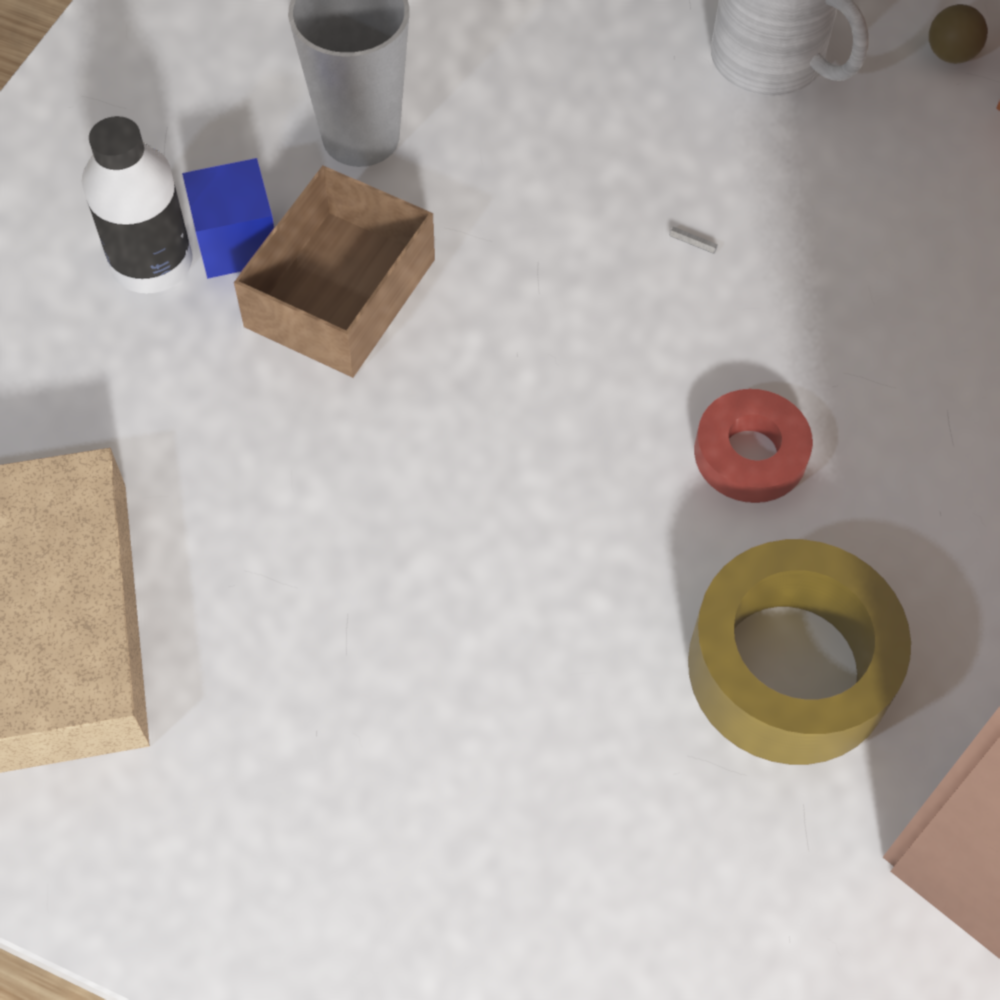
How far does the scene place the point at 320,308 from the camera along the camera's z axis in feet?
3.326

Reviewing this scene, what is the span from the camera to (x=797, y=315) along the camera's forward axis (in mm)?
1019

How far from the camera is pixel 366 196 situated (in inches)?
39.90

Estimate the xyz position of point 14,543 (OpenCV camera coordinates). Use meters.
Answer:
(-0.268, 0.024, 0.883)

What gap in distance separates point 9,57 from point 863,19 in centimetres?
123.8

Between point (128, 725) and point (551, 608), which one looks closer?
point (128, 725)

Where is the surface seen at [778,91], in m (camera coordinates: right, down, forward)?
(0.193, -0.282, 1.105)

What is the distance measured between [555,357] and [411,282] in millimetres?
104

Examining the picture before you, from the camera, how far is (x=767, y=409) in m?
0.962

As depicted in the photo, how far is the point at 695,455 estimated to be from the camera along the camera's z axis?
3.165 ft

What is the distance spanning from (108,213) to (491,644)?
0.344 m

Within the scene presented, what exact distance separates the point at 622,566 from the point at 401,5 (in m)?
0.378

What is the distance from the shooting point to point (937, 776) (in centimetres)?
87.3

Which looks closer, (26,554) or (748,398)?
(26,554)

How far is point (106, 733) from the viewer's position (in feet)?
2.780

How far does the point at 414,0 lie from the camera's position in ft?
3.767

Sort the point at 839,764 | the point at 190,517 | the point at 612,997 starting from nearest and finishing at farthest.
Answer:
1. the point at 612,997
2. the point at 839,764
3. the point at 190,517
